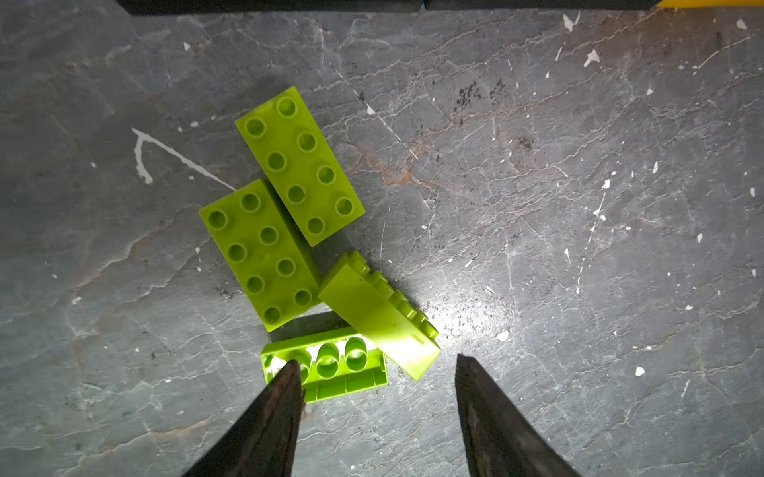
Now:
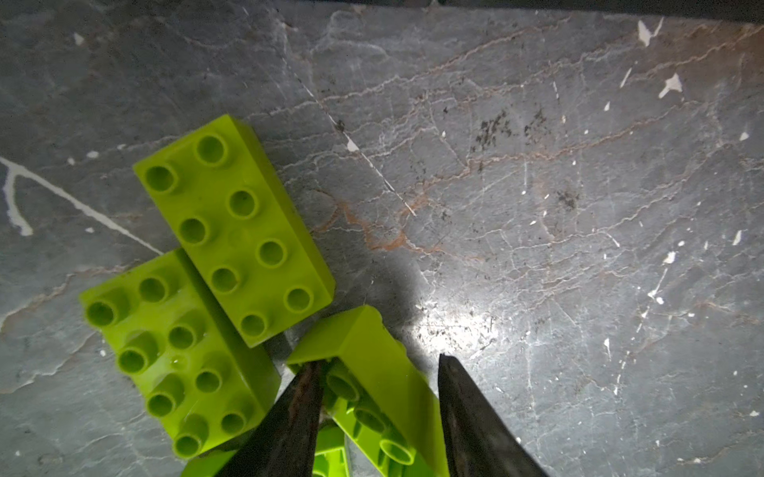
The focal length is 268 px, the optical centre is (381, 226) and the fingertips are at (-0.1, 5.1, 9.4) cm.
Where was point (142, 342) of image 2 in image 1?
[243, 239]
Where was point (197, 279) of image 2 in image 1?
[276, 197]
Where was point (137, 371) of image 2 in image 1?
[240, 259]
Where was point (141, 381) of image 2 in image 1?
[242, 267]
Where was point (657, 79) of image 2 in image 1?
[581, 54]
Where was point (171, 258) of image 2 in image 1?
[258, 184]
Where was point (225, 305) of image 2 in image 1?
[295, 214]
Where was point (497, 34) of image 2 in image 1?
[466, 28]
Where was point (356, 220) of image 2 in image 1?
[376, 164]
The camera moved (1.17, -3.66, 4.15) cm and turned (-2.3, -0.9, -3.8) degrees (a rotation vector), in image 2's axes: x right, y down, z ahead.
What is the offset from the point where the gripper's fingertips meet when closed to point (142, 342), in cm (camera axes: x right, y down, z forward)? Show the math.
In image 1: (243, 239)
Lens distortion: small
Without the rotation = (243, 239) rotated by (2.3, 0.9, 3.8) degrees = (248, 219)
Shift in y = 219 − 342 = -123 px
Pixels from centre = 219 − 226 = -7 px
Depth = (focal length × move down − pixels from centre × move ahead) / shift = (268 × (-3.66) − (-7) × 4.15) / (-123) = (-980.88 − (-29.05)) / (-123) = -951.83 / (-123) = 7.7 cm
Right of the camera ≈ -6.9 cm
Down from the camera ≈ 3.1 cm
From the fingertips = (right, down, depth) − fingertips = (-6.9, 3.1, 7.7) − (-0.1, 5.1, 9.4) = (-6.8, -2.0, -1.7) cm
Between the fingers? no
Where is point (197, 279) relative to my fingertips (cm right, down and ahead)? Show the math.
In image 1: (276, 197)
Lens distortion: small
Without the rotation = (276, 197) rotated by (2.3, 0.9, 3.8) degrees = (283, 180)
Shift in y = 180 − 279 = -99 px
Pixels from centre = 180 − 226 = -46 px
Depth = (focal length × move down − pixels from centre × move ahead) / shift = (268 × (-3.66) − (-46) × 4.15) / (-99) = (-980.88 − (-190.9)) / (-99) = -789.98 / (-99) = 8.0 cm
Right of the camera = (x − centre x) × depth / focal length = (197 − 381) × 8.0 / 268 = -5.5 cm
Down from the camera = (y − centre y) × depth / focal length = (279 − 226) × 8.0 / 268 = 1.6 cm
From the fingertips = (right, down, depth) − fingertips = (-5.5, 1.6, 8.0) − (-0.1, 5.1, 9.4) = (-5.4, -3.5, -1.4) cm
Between the fingers? no
